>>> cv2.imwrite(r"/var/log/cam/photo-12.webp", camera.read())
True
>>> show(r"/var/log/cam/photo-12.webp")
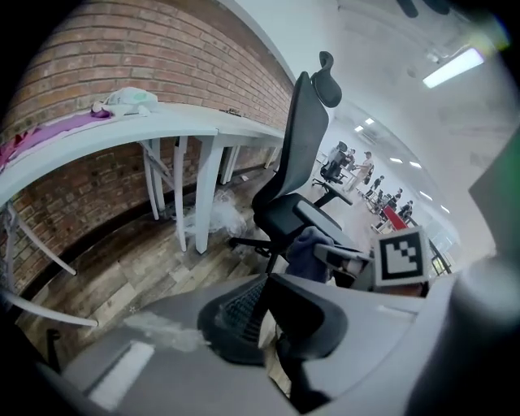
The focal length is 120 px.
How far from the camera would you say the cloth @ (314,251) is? approx. 23.4 cm
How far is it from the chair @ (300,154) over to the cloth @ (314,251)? approx. 42.7 cm
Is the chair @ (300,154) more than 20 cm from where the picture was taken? yes
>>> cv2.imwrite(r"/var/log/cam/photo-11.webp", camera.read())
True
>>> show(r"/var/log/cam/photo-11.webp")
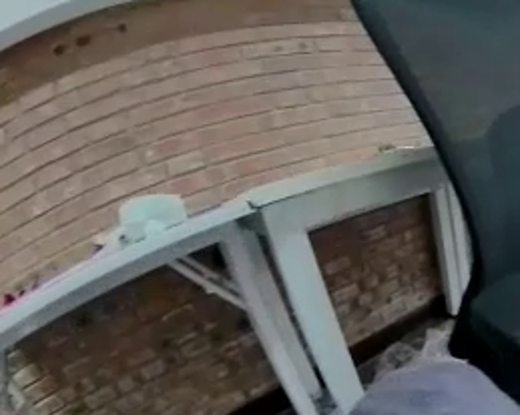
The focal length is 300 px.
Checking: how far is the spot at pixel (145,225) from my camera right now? approx. 54.0 cm
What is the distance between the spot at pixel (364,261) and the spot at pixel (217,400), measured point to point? approx. 72.7 cm
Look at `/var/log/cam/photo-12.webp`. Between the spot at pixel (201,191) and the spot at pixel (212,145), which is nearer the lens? the spot at pixel (212,145)
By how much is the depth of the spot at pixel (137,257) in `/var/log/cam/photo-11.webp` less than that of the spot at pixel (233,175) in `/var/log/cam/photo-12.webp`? 117.2 cm
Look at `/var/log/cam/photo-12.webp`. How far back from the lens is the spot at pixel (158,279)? approx. 51.1 cm
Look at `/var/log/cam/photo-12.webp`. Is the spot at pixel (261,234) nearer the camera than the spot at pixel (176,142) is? no
